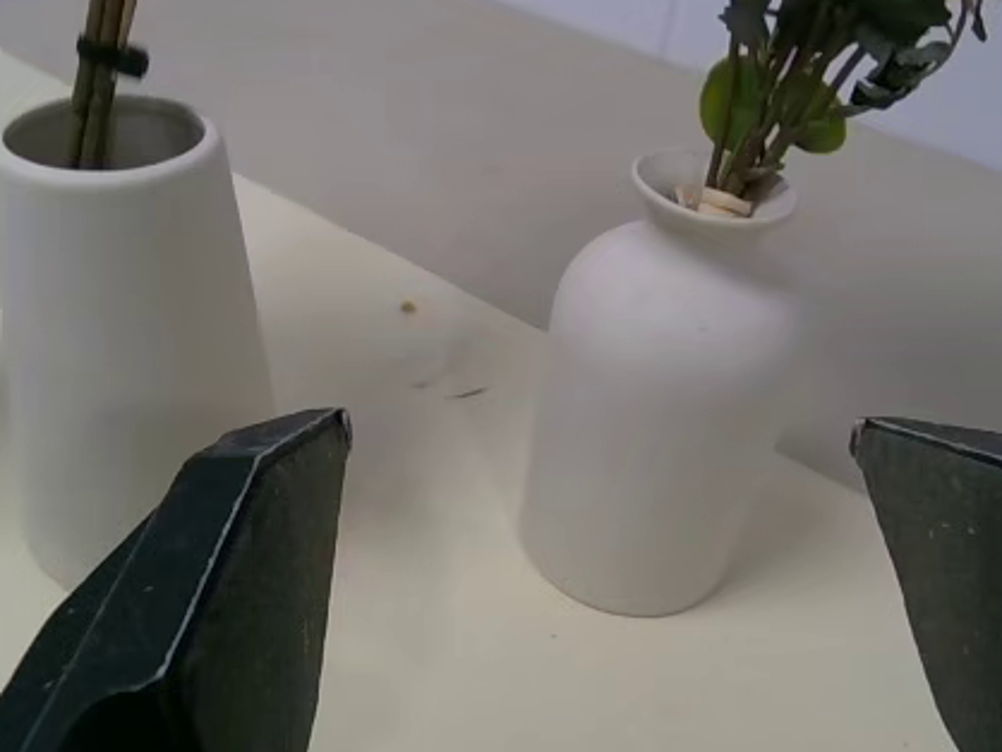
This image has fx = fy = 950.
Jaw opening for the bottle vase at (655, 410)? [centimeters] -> 7.2 cm.
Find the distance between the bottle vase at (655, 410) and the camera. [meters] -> 0.260 m.
